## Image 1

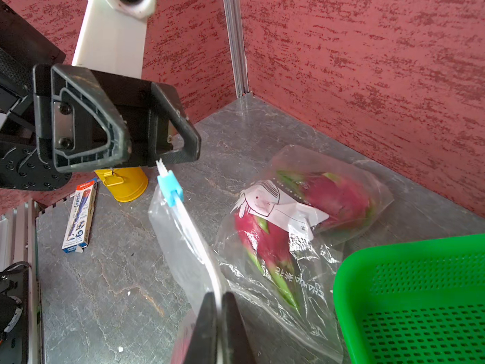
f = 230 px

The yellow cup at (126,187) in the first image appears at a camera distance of 516 mm.
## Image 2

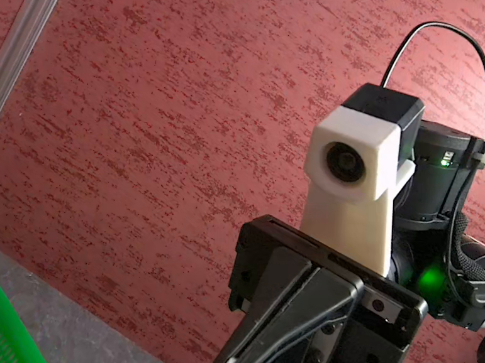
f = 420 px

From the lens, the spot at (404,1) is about 746 mm away.
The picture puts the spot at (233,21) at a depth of 740 mm.
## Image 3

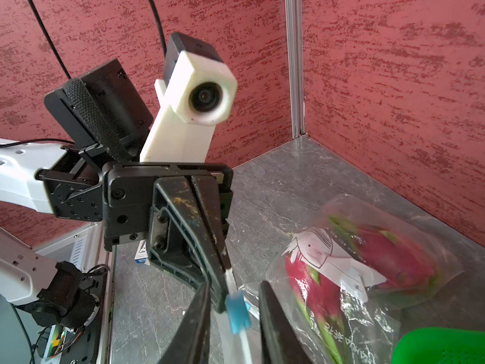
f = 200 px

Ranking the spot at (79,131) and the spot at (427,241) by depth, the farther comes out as the spot at (427,241).
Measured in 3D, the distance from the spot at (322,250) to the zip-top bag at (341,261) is 32 mm.
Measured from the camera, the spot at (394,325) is 304 mm away.
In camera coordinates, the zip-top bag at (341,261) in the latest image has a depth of 336 mm.
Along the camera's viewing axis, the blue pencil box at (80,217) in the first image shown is 510 mm out.
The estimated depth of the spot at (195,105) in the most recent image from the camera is 120 mm.
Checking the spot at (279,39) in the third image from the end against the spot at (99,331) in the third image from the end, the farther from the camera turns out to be the spot at (279,39) in the third image from the end.
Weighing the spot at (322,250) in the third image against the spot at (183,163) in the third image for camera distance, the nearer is the spot at (183,163) in the third image.
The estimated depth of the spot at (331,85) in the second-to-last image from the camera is 755 mm.
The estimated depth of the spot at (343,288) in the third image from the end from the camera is 298 mm.
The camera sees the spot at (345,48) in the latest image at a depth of 499 mm.
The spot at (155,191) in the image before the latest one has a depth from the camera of 763 mm.
